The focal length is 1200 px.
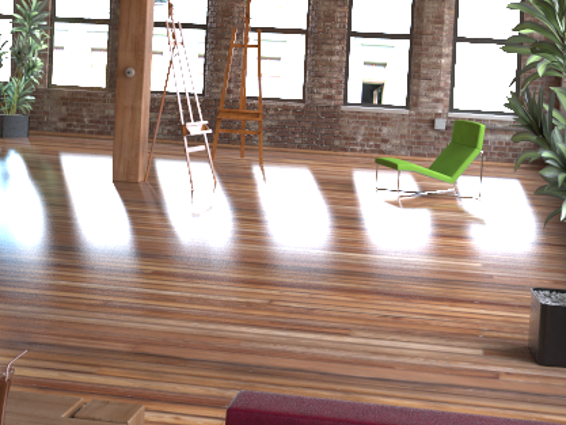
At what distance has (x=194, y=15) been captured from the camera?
1724 centimetres

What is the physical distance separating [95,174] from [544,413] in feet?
27.6

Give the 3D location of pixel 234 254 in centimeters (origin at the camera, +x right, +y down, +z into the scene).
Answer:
(-35, 30, 866)

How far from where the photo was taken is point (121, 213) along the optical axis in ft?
33.7

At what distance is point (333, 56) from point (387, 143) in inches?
56.5

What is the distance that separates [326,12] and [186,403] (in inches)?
480

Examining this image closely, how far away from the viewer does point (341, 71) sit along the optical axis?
16879 mm

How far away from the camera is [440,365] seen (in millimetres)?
5972

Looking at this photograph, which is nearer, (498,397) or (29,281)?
(498,397)

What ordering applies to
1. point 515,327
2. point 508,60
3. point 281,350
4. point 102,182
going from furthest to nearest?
point 508,60, point 102,182, point 515,327, point 281,350

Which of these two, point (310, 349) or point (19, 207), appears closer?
point (310, 349)

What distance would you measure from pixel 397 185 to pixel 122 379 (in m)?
8.45

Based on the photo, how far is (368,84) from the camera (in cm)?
1694

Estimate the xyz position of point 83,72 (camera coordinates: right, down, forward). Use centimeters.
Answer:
(-295, -206, 1759)

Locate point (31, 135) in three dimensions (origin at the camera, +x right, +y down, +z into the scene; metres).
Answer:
(-3.65, -1.12, 17.38)

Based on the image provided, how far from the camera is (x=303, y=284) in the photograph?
7.74 meters

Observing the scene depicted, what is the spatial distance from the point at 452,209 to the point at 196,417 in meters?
7.13

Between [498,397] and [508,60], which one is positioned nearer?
[498,397]

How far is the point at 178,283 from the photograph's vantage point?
7.56 m

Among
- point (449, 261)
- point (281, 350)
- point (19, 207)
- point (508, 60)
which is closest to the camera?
point (281, 350)

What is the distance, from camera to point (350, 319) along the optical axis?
6839mm

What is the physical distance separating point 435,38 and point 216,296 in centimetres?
1008

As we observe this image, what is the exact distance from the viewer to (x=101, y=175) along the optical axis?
1291cm
